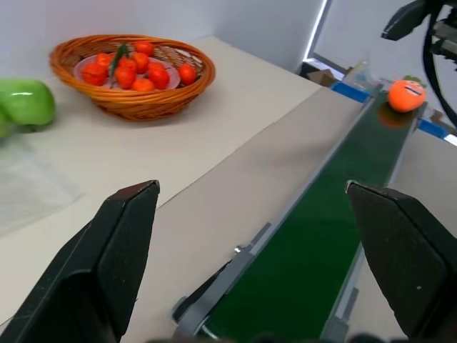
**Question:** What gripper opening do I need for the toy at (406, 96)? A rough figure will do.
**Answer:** 63 mm

